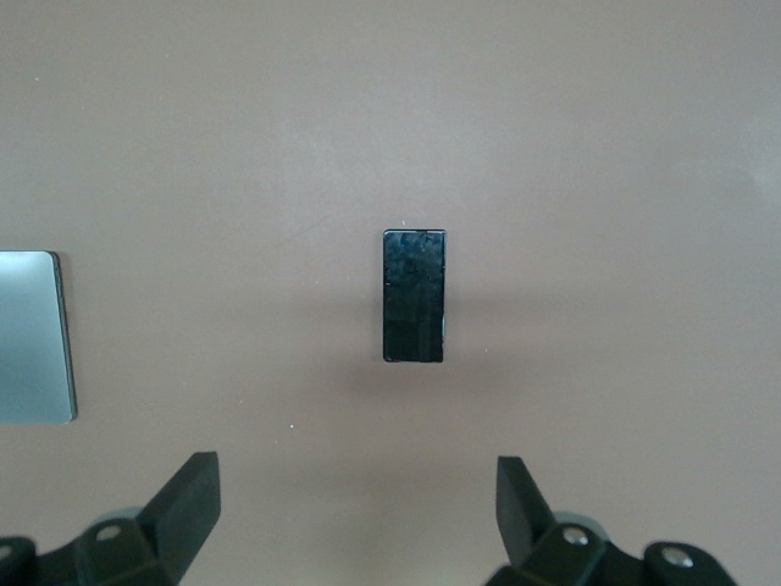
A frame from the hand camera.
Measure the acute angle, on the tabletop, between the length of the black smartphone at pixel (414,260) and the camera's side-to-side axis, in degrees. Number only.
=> 90
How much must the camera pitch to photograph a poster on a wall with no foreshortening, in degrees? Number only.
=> 82
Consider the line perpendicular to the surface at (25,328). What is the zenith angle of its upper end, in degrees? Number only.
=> 1
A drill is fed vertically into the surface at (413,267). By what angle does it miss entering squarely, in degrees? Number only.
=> 0
